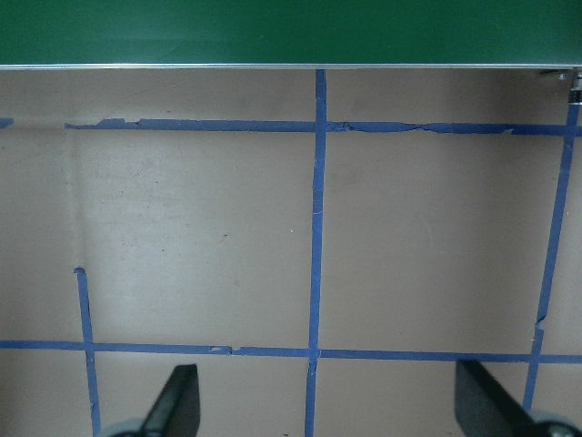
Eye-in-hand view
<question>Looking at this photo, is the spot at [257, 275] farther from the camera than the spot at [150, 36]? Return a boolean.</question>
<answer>true</answer>
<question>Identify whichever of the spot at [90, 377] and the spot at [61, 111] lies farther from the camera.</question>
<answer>The spot at [90, 377] is further away.</answer>
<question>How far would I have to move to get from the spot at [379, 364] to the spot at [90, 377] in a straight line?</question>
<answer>My estimate is 324 mm.</answer>
